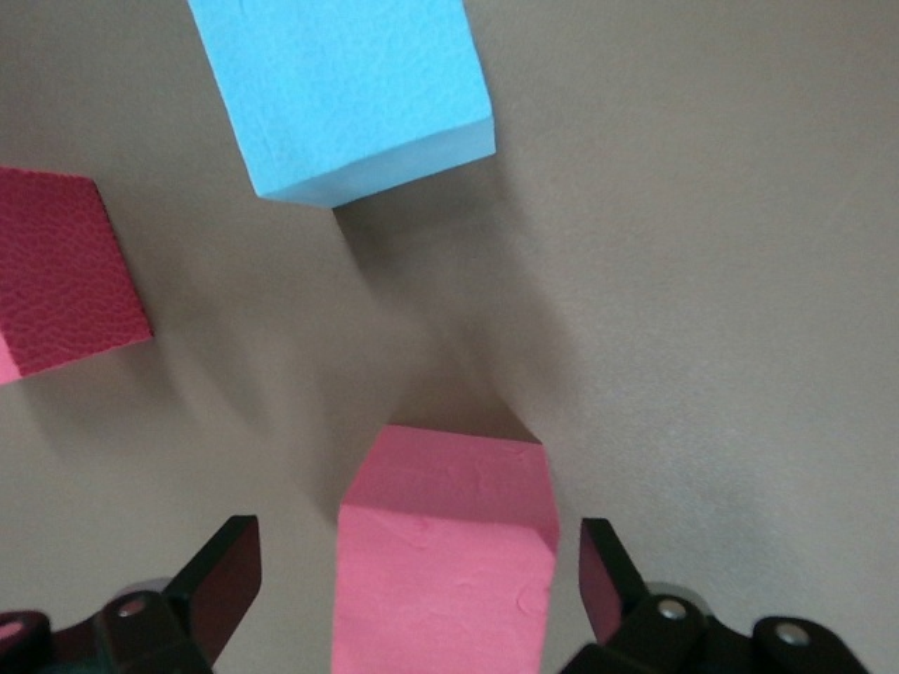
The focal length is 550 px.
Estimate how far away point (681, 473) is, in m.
0.198
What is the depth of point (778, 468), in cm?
19.5
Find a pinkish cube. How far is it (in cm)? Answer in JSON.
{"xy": [448, 562], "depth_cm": 14.2}
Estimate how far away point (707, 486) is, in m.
0.198
